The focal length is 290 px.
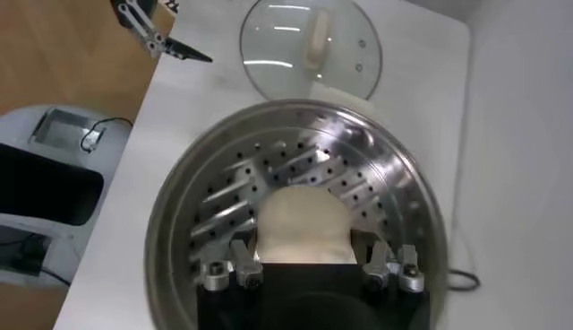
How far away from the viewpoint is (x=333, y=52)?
55.3 centimetres

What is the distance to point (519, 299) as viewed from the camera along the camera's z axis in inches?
14.65

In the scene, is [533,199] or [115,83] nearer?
[533,199]

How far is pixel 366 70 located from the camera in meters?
0.554

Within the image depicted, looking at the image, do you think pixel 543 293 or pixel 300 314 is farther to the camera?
pixel 543 293

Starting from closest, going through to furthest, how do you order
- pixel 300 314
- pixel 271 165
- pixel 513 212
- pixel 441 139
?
pixel 300 314 < pixel 271 165 < pixel 513 212 < pixel 441 139

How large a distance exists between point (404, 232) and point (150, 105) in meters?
0.429

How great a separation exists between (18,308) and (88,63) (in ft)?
3.089

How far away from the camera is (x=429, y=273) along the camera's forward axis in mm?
289

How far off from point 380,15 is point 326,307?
61.0 cm

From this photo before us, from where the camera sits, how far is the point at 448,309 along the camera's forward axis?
48.4cm

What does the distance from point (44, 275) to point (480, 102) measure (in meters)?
1.316

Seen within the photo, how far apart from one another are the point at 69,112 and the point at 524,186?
1319mm

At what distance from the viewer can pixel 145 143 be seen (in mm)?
471

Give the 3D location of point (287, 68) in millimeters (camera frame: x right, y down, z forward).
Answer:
(-4, -177, 533)

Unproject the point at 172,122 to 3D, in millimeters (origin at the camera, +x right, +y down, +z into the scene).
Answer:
(-195, -73, 484)

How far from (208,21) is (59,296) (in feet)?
3.637

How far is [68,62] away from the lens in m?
1.193

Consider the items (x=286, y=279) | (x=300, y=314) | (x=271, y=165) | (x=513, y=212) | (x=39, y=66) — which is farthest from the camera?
(x=39, y=66)

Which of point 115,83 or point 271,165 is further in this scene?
point 115,83

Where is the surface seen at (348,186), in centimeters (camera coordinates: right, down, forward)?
(6.8, 2.3, 33.9)

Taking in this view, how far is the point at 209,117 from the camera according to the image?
495 millimetres

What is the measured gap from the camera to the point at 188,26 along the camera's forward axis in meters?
0.523
